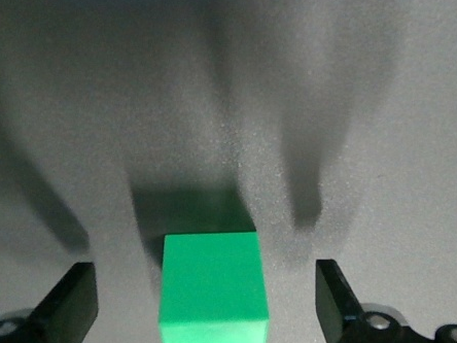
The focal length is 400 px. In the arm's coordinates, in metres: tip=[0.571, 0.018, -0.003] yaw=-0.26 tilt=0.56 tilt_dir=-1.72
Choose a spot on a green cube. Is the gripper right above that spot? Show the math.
Green cube: pixel (214, 308)
Spot straight below the gripper: (207, 289)
Offset right in the picture ≈ 0.004 m
Offset up in the picture ≈ 0.029 m (measured parallel to the ground, though from here the point appears below the landing spot)
Picture right, in the arm's axes = (cos(yaw), sin(yaw)) = (cos(-0.26), sin(-0.26)) = (0.966, -0.257)
Picture up, in the arm's axes = (-sin(yaw), cos(yaw)) = (0.257, 0.966)
Move = offset right × picture right + offset up × picture up = 0.004 × (0.966, -0.257) + 0.029 × (0.257, 0.966) = (0.011, 0.027) m
Target = tip + move = (0.571, 0.018) + (0.011, 0.027) = (0.582, 0.045) m
Length of the move = √(0.011² + 0.027²) = 0.029 m
Lined up (within 0.02 m)? 0.029 ≥ 0.02, so no
